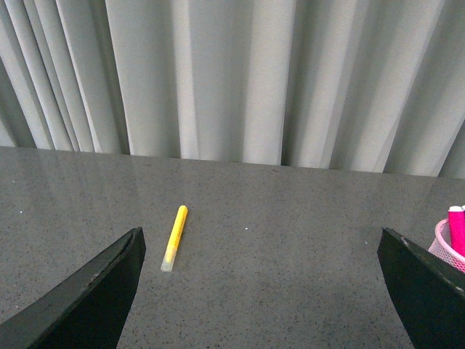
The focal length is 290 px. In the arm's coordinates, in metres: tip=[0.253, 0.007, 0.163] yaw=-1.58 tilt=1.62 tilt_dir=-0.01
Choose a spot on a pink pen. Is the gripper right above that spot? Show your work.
Pink pen: at (456, 227)
Spot straight below the gripper: below the image
Offset right in the image: about 0.275 m
Offset up in the image: about 0.210 m
Image right, in the arm's axes = (cos(yaw), sin(yaw)) = (cos(-1.58), sin(-1.58)) = (-0.009, -1.000)
Image up, in the arm's axes = (-sin(yaw), cos(yaw)) = (1.000, -0.009)
Move = offset right * image right + offset up * image up = 0.275 * (-0.009, -1.000) + 0.210 * (1.000, -0.009) = (0.208, -0.277) m
Target = tip + move = (0.253, 0.007) + (0.208, -0.277) = (0.461, -0.270) m
Distance to move = sqrt(0.208^2 + (-0.277)^2) = 0.346 m
Lined up (within 0.02 m)? 0.346 >= 0.02, so no
